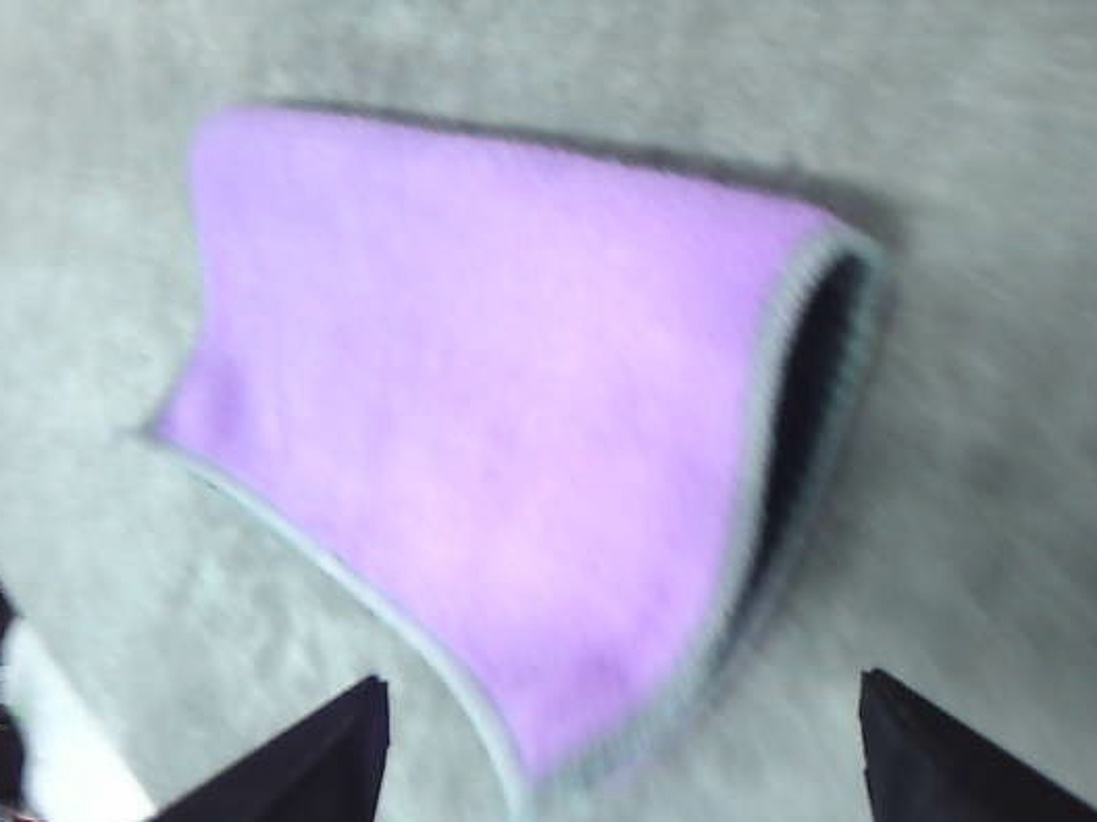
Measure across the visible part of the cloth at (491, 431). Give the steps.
Real size ≈ 11.9 cm
Endpoints: (441, 672), (551, 148)
Size in pixels = √((551 − 441)² + (672 − 148)²) = 535 px
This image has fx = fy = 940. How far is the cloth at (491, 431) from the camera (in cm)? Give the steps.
Depth = focal length × real size ÷ size in pixels = 940 × 11.9 ÷ 535 = 20.9 cm
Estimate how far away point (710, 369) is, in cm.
16.0
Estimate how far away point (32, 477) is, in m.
0.464
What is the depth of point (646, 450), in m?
0.179
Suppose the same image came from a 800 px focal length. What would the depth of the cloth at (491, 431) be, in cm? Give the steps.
Depth = focal length × real size ÷ size in pixels = 800 × 11.9 ÷ 535 = 17.8 cm
